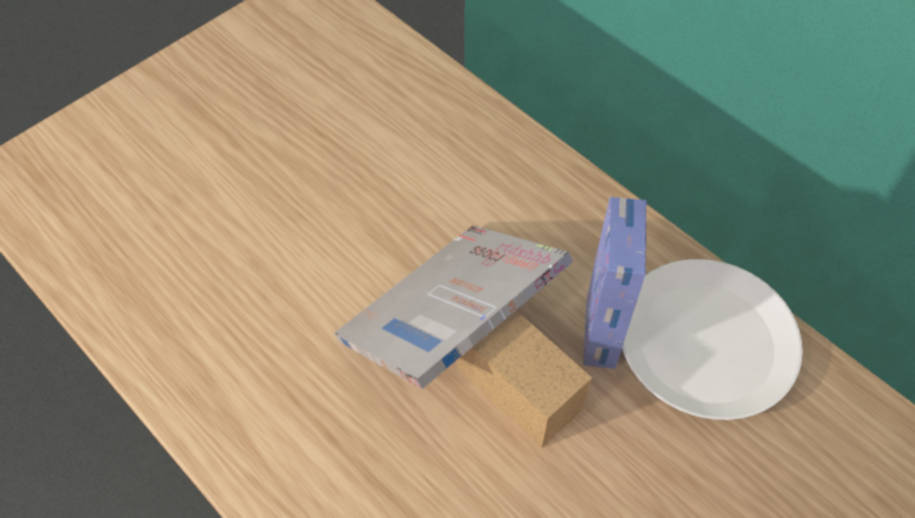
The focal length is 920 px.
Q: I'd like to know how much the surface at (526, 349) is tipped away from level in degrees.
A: 0 deg
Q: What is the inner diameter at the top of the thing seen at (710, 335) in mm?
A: 160 mm
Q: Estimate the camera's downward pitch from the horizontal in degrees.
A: 57 deg
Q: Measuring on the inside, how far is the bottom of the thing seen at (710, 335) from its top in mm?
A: 13 mm
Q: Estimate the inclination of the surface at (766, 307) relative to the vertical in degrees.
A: 57 deg
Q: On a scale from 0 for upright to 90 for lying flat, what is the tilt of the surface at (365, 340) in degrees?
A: 55 deg
